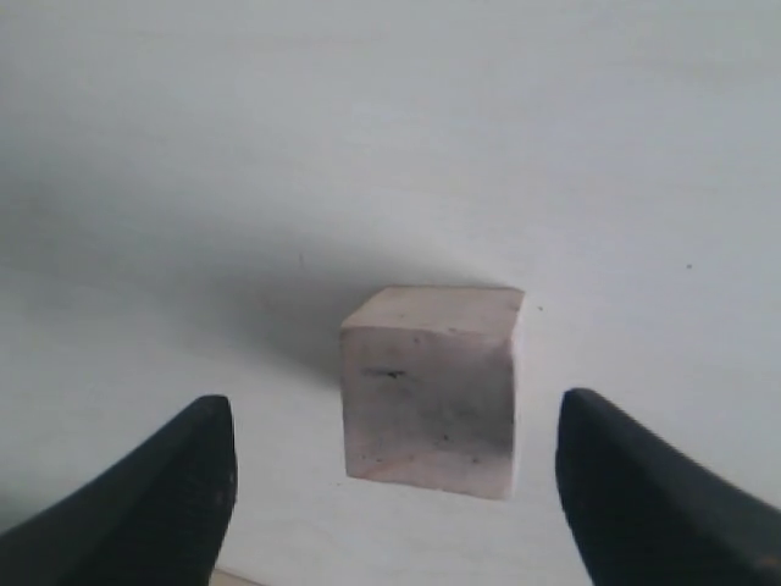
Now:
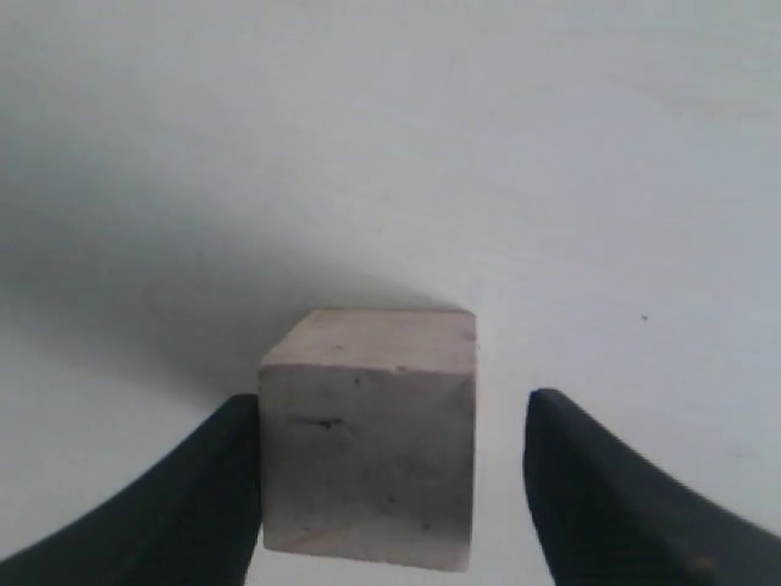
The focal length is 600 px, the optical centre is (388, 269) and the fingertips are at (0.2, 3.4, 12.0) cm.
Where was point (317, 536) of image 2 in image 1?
[388, 467]
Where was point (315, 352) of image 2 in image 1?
[384, 318]
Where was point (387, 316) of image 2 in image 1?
[448, 292]
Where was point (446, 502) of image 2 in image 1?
[490, 441]
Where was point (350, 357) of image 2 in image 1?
[411, 321]
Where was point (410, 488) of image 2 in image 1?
[461, 429]
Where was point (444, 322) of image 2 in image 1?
[494, 297]
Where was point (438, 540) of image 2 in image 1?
[485, 472]
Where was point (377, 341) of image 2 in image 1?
[435, 306]
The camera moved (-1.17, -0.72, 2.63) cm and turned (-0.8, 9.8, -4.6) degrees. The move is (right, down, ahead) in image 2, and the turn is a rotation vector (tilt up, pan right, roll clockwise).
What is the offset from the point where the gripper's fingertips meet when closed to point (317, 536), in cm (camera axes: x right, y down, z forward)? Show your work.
Same point in image 1: (388, 467)
Lens distortion: small
Without the rotation = (388, 467) rotated by (0.8, -9.8, 4.6) degrees = (269, 456)
Shift in y = 456 - 536 = -80 px
Pixels from centre = 456 - 269 = 187 px
Depth = (focal length * move down - pixels from centre * move ahead) / shift = (600 * (-0.72) - 187 * 2.63) / (-80) = (-432 - 491.81) / (-80) = -923.81 / (-80) = 11.5 cm
Right of the camera = (x - centre x) * depth / focal length = (317 - 388) * 11.5 / 600 = -1.4 cm
Down from the camera = (y - centre y) * depth / focal length = (536 - 269) * 11.5 / 600 = 5.1 cm
Offset = (right, down, depth) - fingertips = (-1.4, 5.1, 11.5) - (0.2, 3.4, 12.0) = (-1.6, 1.7, -0.5) cm
Would the fingertips close on that exact spot? maybe
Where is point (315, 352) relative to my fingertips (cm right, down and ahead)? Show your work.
Same point in image 1: (384, 318)
Lens distortion: small
Without the rotation = (384, 318) rotated by (0.8, -9.8, 4.6) degrees = (277, 306)
Shift in y = 306 - 352 = -46 px
Pixels from centre = 306 - 269 = 37 px
Depth = (focal length * move down - pixels from centre * move ahead) / shift = (600 * (-0.72) - 37 * 2.63) / (-46) = (-432 - 97.31) / (-46) = -529.31 / (-46) = 11.5 cm
Right of the camera = (x - centre x) * depth / focal length = (315 - 388) * 11.5 / 600 = -1.4 cm
Down from the camera = (y - centre y) * depth / focal length = (352 - 269) * 11.5 / 600 = 1.6 cm
Offset = (right, down, depth) - fingertips = (-1.4, 1.6, 11.5) - (0.2, 3.4, 12.0) = (-1.6, -1.8, -0.5) cm
Would the fingertips close on that exact spot? no
